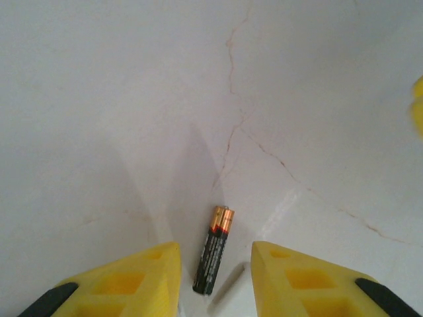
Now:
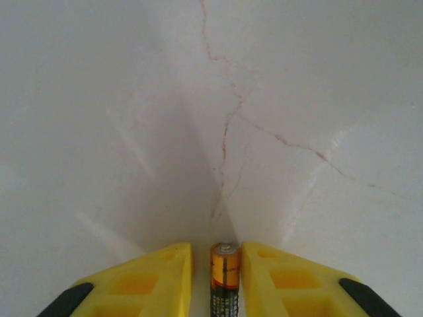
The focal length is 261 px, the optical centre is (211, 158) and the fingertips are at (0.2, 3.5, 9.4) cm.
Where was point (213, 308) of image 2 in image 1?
[209, 246]
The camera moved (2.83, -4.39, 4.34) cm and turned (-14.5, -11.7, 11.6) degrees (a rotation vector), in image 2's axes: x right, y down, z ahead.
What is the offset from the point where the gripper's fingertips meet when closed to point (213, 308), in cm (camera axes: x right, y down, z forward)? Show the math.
In image 1: (209, 246)
Lens distortion: small
Without the rotation = (209, 246) rotated by (14.5, 11.7, -11.6) degrees = (273, 172)
Shift in y = 172 − 308 = -136 px
Pixels from centre = 172 − 158 = 14 px
Depth = (focal length × move down − pixels from centre × move ahead) ÷ shift = (261 × (-4.39) − 14 × 4.34) ÷ (-136) = (-1145.79 − 60.76) ÷ (-136) = -1206.55 ÷ (-136) = 8.9 cm
Right of the camera = (x − centre x) × depth ÷ focal length = (213 − 211) × 8.9 ÷ 261 = 0.1 cm
Down from the camera = (y − centre y) × depth ÷ focal length = (308 − 158) × 8.9 ÷ 261 = 5.1 cm
From the fingertips = (right, down, depth) − fingertips = (0.1, 5.1, 8.9) − (0.2, 3.5, 9.4) = (-0.1, 1.6, -0.5) cm
Between the fingers? maybe
